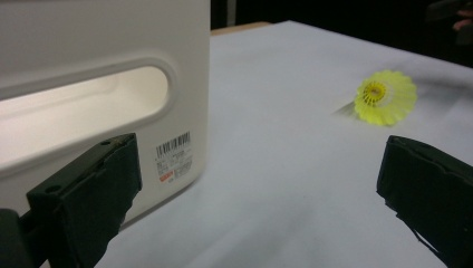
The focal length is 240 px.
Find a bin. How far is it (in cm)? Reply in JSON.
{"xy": [100, 84], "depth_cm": 31.6}
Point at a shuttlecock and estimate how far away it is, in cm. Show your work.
Location: (386, 97)
Opposite edges: (375, 124), (396, 71)
Size in pixels = √((396 − 375)² + (124 − 71)²) = 57 px
True size ≈ 6.8 cm
Distance from the camera = focal length × true size ÷ size in pixels = 240 × 6.8 ÷ 57 = 28.6 cm
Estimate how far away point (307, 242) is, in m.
0.170
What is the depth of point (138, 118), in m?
0.138
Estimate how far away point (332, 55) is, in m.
0.467
